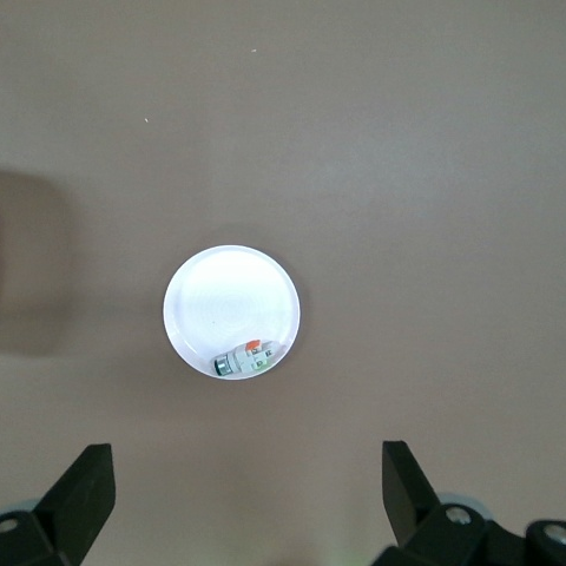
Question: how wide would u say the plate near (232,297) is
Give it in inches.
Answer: ~7.2 inches

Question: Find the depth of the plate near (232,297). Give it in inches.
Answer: ~24.5 inches

